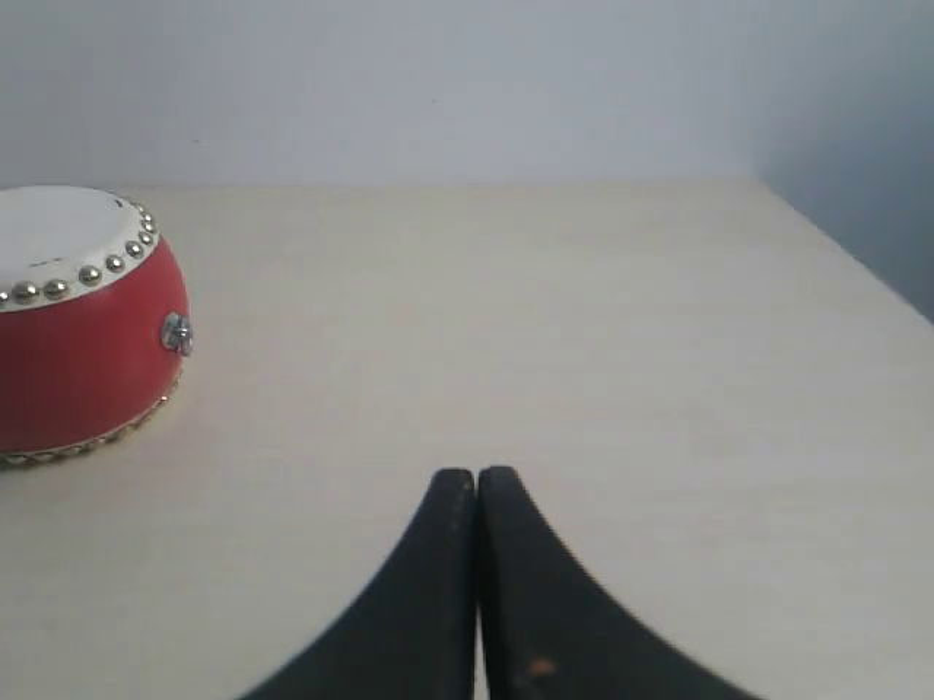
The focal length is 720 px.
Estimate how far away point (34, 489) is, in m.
0.350
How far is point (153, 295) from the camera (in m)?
0.360
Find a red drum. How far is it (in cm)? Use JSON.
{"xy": [80, 328], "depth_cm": 32.5}
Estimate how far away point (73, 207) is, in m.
0.369
